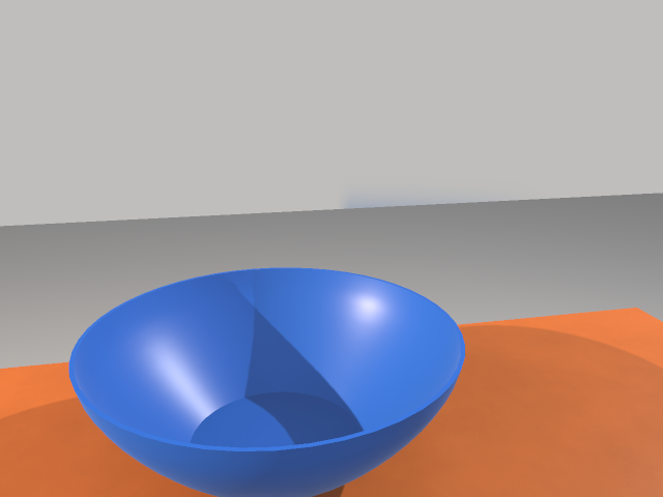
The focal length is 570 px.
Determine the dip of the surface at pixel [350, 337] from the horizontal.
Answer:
52°
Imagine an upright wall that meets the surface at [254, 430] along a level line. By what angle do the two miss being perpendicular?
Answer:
0°
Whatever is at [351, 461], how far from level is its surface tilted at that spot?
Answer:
64°
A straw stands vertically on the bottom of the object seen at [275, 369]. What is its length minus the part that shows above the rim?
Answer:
0.061 meters
